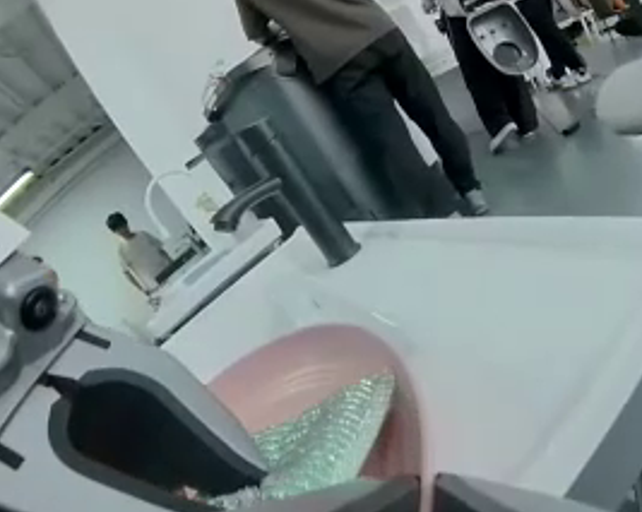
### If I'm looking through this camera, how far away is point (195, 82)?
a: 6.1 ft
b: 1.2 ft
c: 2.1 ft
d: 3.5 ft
a

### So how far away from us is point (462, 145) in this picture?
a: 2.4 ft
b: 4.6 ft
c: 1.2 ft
b

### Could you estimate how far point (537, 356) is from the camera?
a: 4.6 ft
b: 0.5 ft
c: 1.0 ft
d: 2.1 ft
b

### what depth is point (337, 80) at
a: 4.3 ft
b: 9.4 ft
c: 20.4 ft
a

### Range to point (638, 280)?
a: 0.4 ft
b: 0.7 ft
a

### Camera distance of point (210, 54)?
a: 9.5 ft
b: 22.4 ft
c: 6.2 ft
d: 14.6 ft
c

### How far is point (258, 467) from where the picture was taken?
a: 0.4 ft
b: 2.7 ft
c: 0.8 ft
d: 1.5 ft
a

